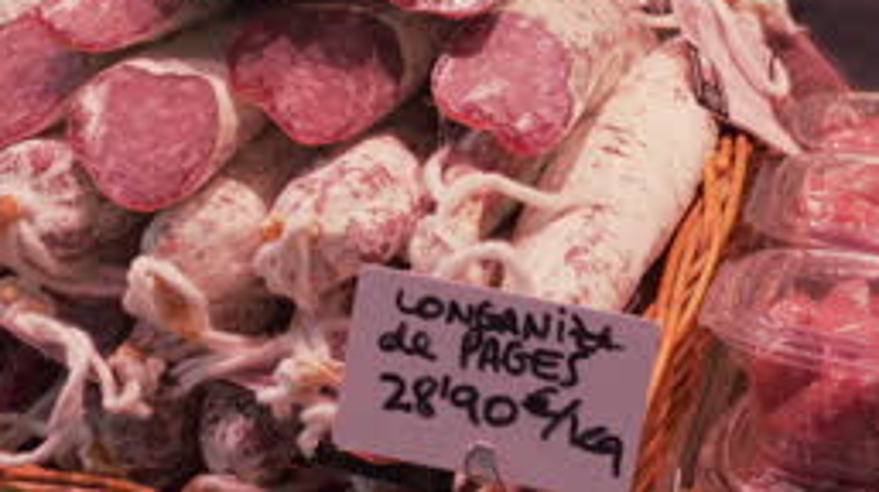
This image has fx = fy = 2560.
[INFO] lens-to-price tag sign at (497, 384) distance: 30 inches
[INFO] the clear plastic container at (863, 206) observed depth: 34 inches
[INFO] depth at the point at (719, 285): 33 inches
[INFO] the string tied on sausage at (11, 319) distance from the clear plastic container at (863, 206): 11 inches
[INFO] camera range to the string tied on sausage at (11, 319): 33 inches
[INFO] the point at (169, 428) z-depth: 32 inches
